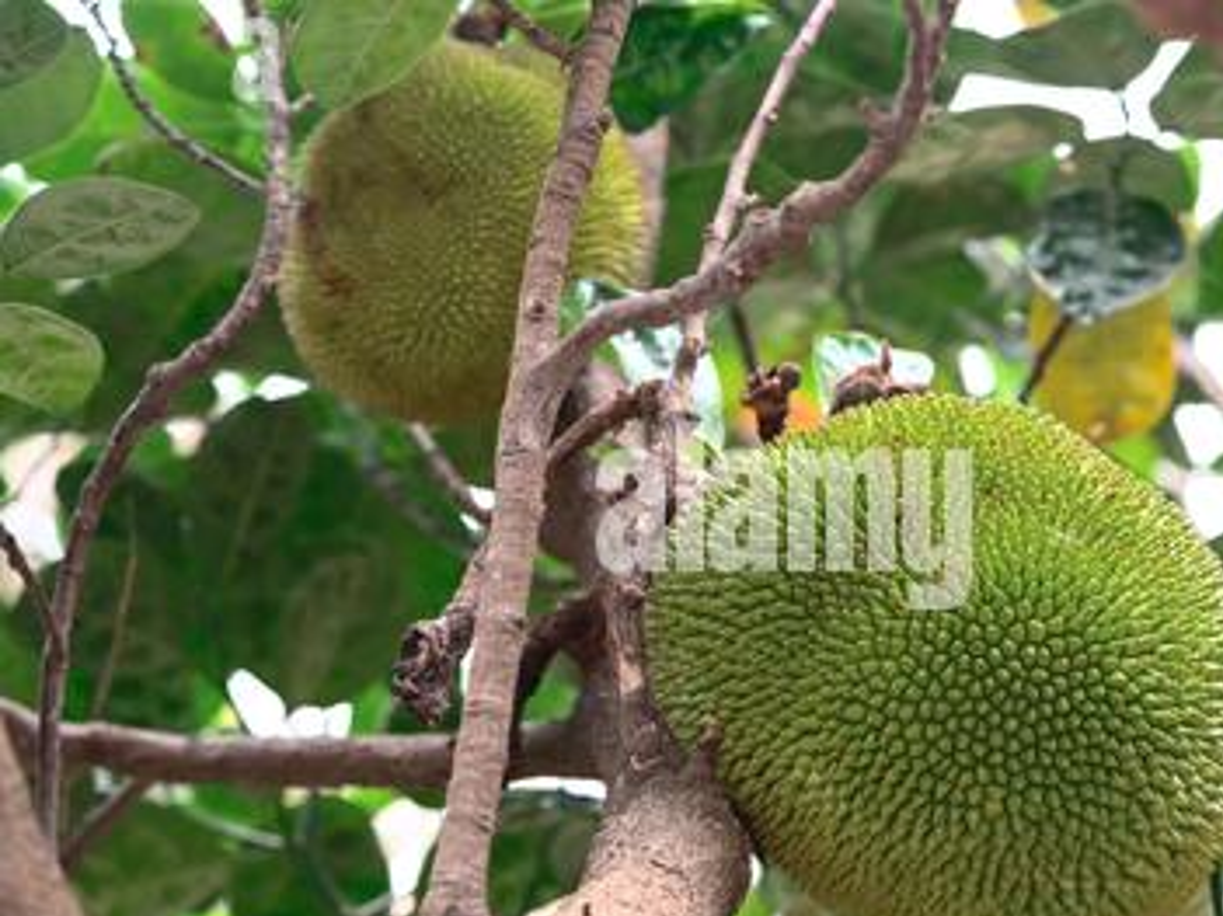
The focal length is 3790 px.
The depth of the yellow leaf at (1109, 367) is 2.7 m.
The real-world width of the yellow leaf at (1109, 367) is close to 0.1 m.
